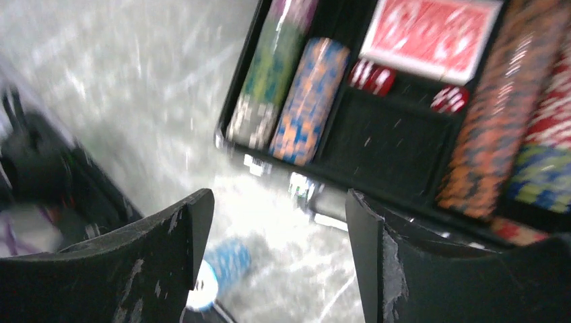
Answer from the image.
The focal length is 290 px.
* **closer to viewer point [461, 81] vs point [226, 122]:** point [461, 81]
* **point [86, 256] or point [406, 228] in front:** point [86, 256]
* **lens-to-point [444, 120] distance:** 244 millimetres
